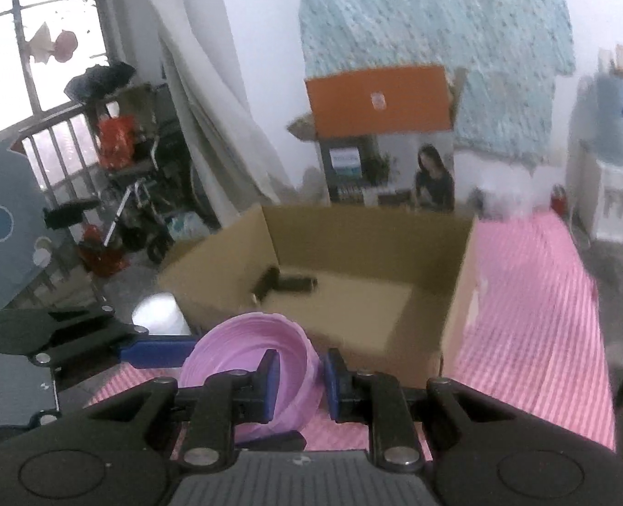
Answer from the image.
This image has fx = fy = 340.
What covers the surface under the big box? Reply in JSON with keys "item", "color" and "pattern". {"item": "cloth", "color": "pink and white", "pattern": "checked"}
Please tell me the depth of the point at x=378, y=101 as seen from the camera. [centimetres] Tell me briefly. Close to 94.4 cm.
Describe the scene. A black gripper is in front of a round plastic container, with an open cardboard box holding a dark object just behind it. Further back are another box with a picture of a person on it, a pale curtain and a patterned blue sheet on the wall. On the left, a wheeled item and some bags stand by a railing near a bright window.
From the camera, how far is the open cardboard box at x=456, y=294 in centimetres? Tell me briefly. The depth is 24.9 cm.
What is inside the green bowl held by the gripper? The bowl is pink, not green, and nothing is visible in it.
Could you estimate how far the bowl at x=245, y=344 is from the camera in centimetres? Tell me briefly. Maybe 16.5 cm.
